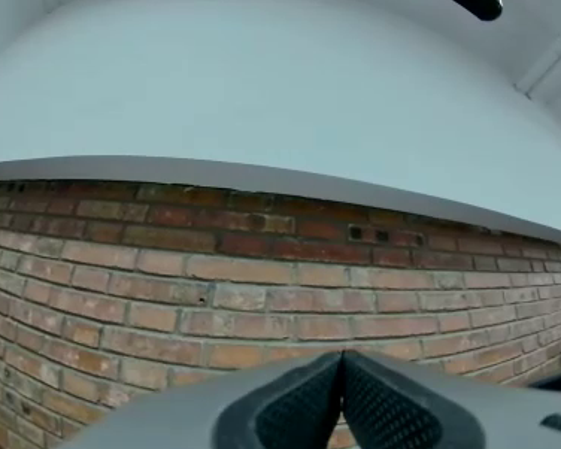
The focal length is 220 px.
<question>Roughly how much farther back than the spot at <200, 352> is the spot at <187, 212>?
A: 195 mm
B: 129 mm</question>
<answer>B</answer>
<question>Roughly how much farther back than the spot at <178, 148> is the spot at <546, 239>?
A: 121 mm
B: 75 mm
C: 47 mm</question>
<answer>A</answer>
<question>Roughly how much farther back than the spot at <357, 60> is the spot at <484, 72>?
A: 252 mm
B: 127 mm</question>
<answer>A</answer>
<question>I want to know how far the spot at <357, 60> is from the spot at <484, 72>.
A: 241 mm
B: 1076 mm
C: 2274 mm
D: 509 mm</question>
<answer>B</answer>
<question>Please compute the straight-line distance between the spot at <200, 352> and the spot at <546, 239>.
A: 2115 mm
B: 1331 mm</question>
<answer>B</answer>
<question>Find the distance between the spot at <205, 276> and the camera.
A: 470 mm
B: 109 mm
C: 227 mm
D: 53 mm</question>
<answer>A</answer>
